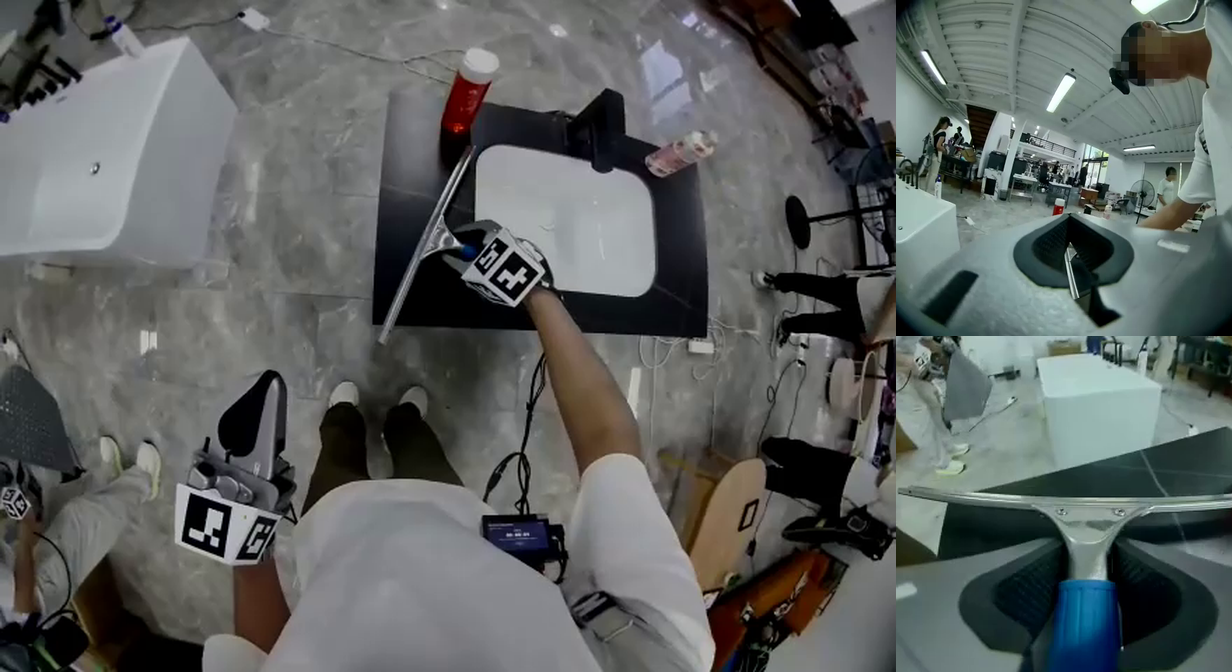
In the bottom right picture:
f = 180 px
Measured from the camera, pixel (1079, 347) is 2574 mm away.
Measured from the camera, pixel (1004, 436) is 1790 mm away.
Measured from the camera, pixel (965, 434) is 1953 mm away.
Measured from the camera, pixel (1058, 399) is 852 mm away.
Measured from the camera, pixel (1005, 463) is 1514 mm away.
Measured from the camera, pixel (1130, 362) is 2917 mm away.
